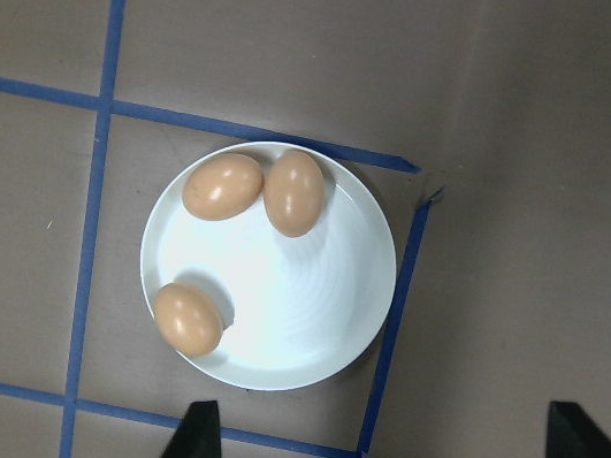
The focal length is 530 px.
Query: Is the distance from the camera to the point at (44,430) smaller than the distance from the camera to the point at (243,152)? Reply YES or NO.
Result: NO
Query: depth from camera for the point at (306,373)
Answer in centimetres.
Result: 40.8cm
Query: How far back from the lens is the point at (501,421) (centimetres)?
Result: 41.2cm
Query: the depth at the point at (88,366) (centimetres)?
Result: 42.9cm
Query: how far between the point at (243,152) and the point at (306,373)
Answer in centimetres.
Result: 17.3cm
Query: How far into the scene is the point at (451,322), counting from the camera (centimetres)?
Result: 40.0cm
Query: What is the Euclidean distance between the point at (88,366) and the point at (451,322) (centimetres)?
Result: 28.8cm
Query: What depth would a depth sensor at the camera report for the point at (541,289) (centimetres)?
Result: 39.1cm
